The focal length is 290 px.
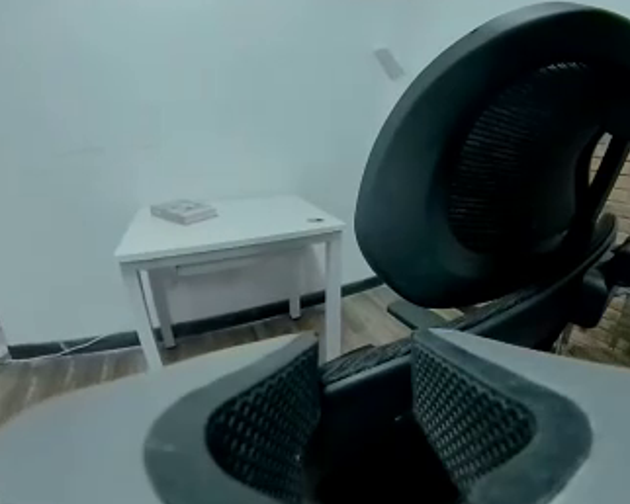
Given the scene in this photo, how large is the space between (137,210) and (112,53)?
0.75 m

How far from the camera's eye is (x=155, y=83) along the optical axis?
1198mm

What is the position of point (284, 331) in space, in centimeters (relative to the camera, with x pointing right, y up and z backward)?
(-18.5, -47.7, -181.6)

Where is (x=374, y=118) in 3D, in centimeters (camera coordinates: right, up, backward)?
(36.5, 84.4, -170.7)

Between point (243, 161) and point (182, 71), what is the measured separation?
0.54 meters

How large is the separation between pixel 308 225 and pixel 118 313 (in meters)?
1.21

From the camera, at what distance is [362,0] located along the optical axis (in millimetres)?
1366

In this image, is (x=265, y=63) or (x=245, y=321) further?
(x=245, y=321)

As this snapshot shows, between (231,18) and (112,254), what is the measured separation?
4.372 feet

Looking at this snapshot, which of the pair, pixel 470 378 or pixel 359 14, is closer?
pixel 470 378

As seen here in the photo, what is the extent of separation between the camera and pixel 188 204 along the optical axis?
1301 millimetres

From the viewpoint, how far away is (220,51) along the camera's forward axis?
1.24 meters

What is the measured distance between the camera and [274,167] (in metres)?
1.58

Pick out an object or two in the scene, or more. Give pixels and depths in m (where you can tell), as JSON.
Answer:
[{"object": "desk", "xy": [237, 225], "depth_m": 1.143}, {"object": "backrest", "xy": [521, 153]}]

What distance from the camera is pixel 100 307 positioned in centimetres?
148.5

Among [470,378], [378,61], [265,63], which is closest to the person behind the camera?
[470,378]

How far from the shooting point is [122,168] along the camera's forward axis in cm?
129.6

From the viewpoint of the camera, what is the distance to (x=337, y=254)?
123.6 cm
